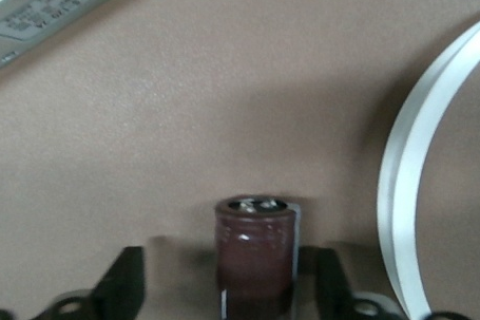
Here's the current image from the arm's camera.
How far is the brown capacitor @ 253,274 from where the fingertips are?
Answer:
41 mm
